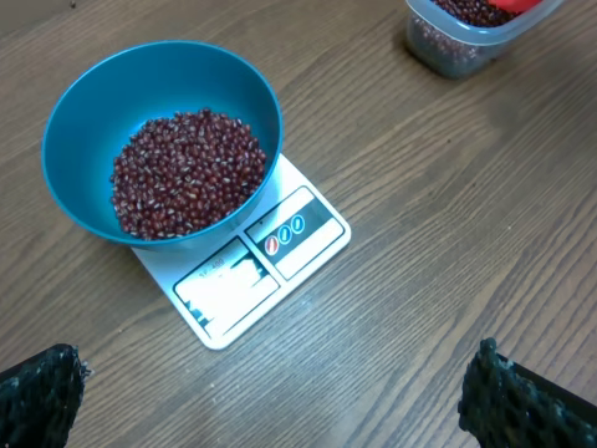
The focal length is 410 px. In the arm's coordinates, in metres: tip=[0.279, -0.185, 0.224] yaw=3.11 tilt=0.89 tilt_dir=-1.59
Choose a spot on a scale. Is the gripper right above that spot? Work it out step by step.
Scale: pixel (225, 281)
Going straight down, the gripper lands at: (281, 396)
Gap right in the picture ≈ -0.045 m
Gap up in the picture ≈ 0.084 m
Picture right, in the arm's axes = (cos(yaw), sin(yaw)) = (cos(3.11), sin(3.11)) = (-1.000, 0.032)
Picture up, in the arm's axes = (-sin(yaw), cos(yaw)) = (-0.032, -1.000)
Move = gap right × picture right + gap up × picture up = -0.045 × (-1.000, 0.032) + 0.084 × (-0.032, -1.000) = (0.042, -0.085) m
Goal = tip + move = (0.279, -0.185) + (0.042, -0.085) = (0.321, -0.270) m
Length of the move = √(0.042² + (-0.085)²) = 0.095 m
Lined up (within 0.02 m)? 0.095 ≥ 0.02, so no
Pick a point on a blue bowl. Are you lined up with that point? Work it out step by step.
Blue bowl: pixel (168, 76)
Going straight down, the gripper lands at: (281, 396)
Gap right in the picture ≈ -0.096 m
Gap up in the picture ≈ 0.247 m
Picture right, in the arm's axes = (cos(yaw), sin(yaw)) = (cos(3.11), sin(3.11)) = (-1.000, 0.032)
Picture up, in the arm's axes = (-sin(yaw), cos(yaw)) = (-0.032, -1.000)
Move = gap right × picture right + gap up × picture up = -0.096 × (-1.000, 0.032) + 0.247 × (-0.032, -1.000) = (0.088, -0.250) m
Goal = tip + move = (0.279, -0.185) + (0.088, -0.250) = (0.367, -0.435) m
Length of the move = √(0.088² + (-0.250)²) = 0.265 m
Lined up (within 0.02 m)? 0.265 ≥ 0.02, so no
